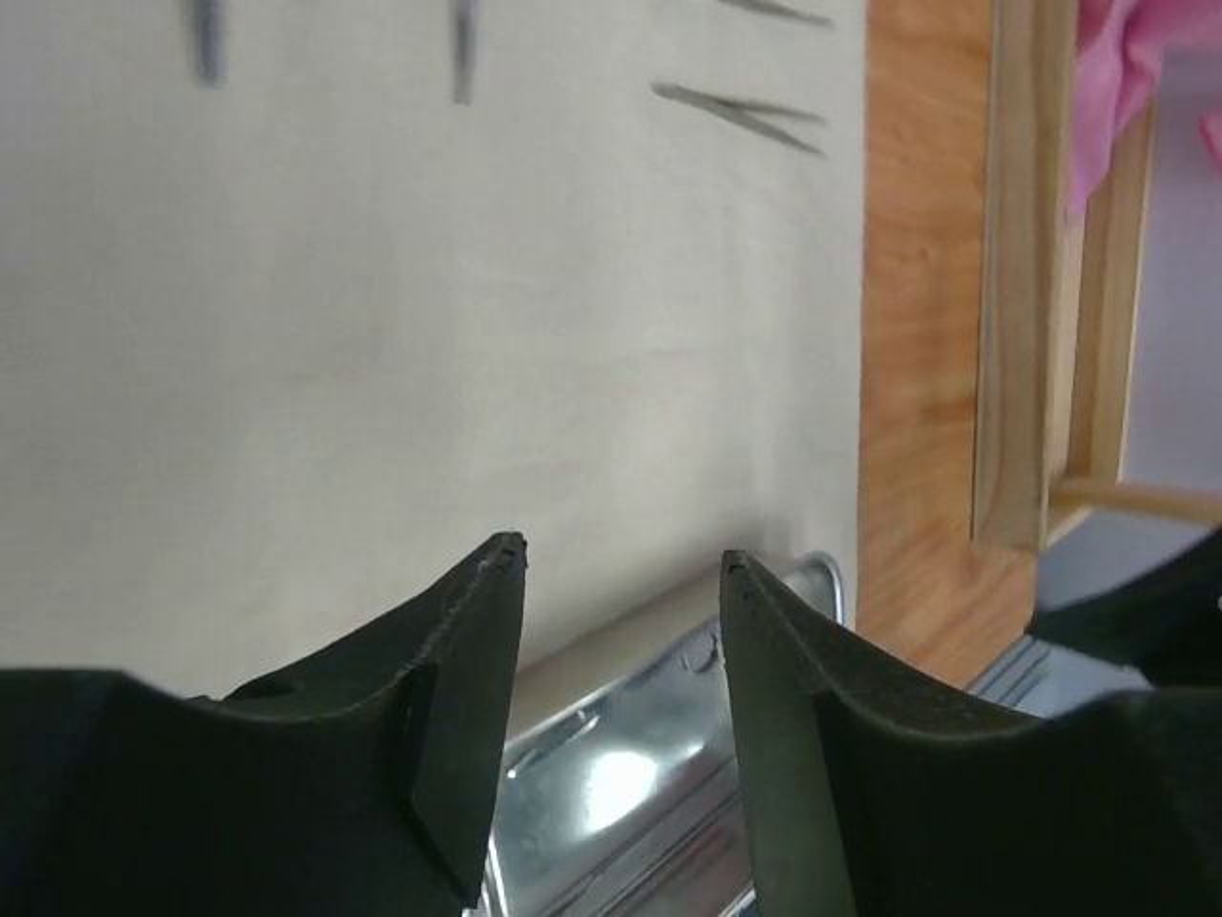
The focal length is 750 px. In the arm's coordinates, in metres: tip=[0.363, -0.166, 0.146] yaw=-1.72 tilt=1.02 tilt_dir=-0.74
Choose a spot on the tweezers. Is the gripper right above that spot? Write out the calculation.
Tweezers: at (745, 113)
Where the gripper would land: (353, 489)
Gap right in the image ≈ 0.192 m
Gap up in the image ≈ 0.172 m
Image right, in the arm's axes = (cos(yaw), sin(yaw)) = (cos(-1.72), sin(-1.72)) = (-0.149, -0.989)
Image up, in the arm's axes = (-sin(yaw), cos(yaw)) = (0.989, -0.149)
Move = gap right × image right + gap up × image up = 0.192 × (-0.149, -0.989) + 0.172 × (0.989, -0.149) = (0.141, -0.216) m
New position = tip + move = (0.363, -0.166) + (0.141, -0.216) = (0.504, -0.382) m
Distance to move = √(0.141² + (-0.216)²) = 0.258 m
Lined up (within 0.02 m)? 0.258 ≥ 0.02, so no
